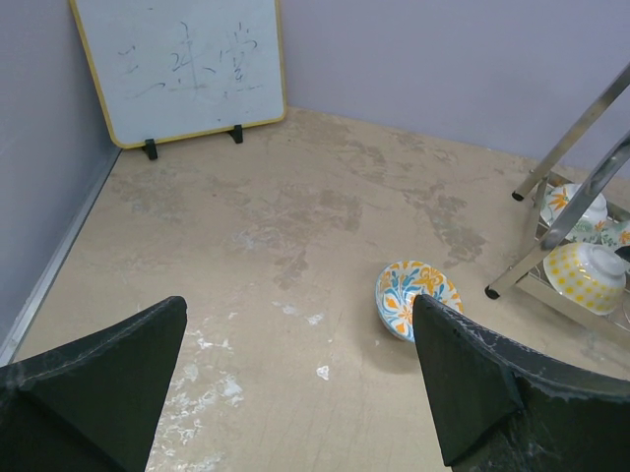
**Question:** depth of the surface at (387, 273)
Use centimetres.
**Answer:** 51.5 centimetres.

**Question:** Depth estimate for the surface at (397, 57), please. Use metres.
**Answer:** 0.690 metres.

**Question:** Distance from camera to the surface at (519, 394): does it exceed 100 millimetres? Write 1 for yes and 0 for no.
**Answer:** 0

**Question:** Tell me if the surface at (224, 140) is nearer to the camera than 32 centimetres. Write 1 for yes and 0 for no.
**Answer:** 0

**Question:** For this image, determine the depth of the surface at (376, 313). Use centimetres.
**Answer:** 53.2 centimetres.

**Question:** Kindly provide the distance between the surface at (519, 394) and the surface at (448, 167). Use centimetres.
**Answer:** 74.6 centimetres.

